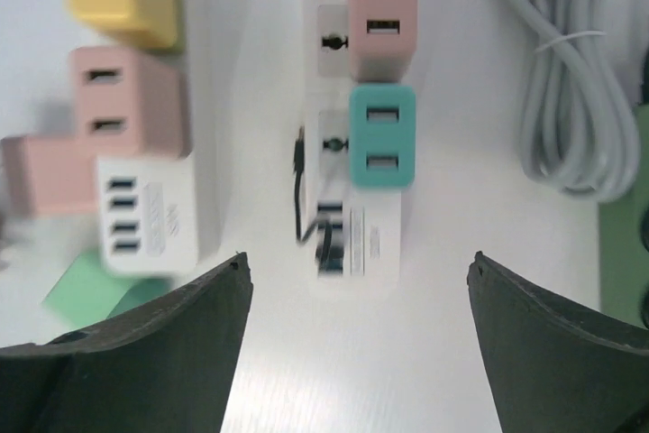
Operator: left shift needed to align gripper with the plug located at x=137, y=22?
Robot: yes
Operator: How far across, left or right, is the pink adapter located at x=384, y=18 from the jaws?
Robot: 0.9 cm to the right
Operator: After a 3 cm push forward along its pointing axis, is the end effector still shy of the teal adapter located at x=384, y=104?
Robot: yes
